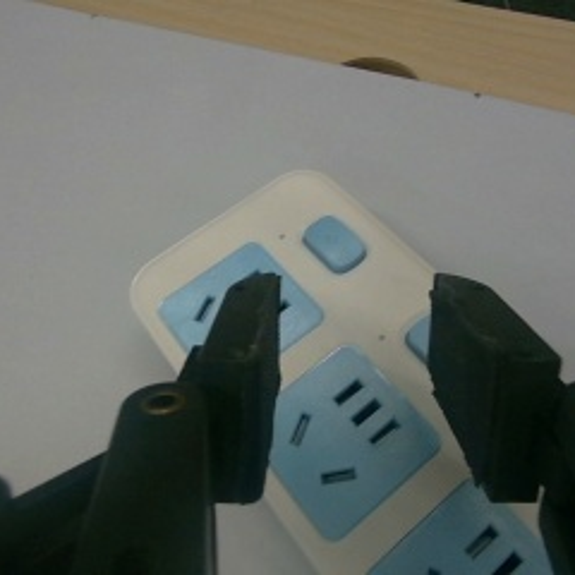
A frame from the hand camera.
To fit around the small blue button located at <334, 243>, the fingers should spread 1.2 cm.
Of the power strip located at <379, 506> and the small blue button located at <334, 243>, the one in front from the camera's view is the power strip.
